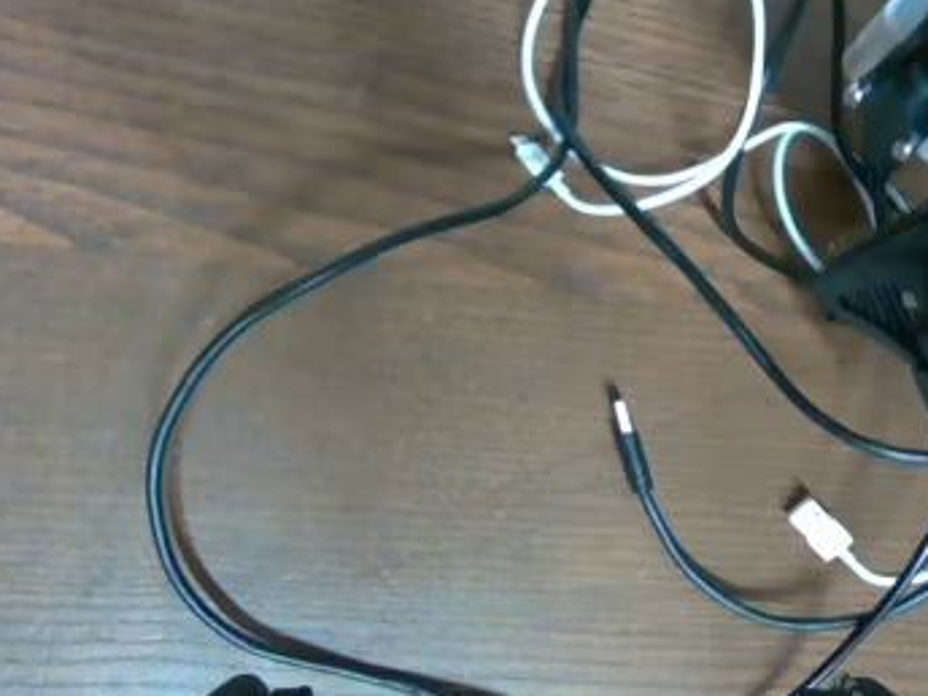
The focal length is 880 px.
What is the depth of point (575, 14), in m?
0.34
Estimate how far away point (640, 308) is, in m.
0.34
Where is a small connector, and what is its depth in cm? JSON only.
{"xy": [816, 524], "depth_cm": 34.9}
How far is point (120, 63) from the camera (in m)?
0.29
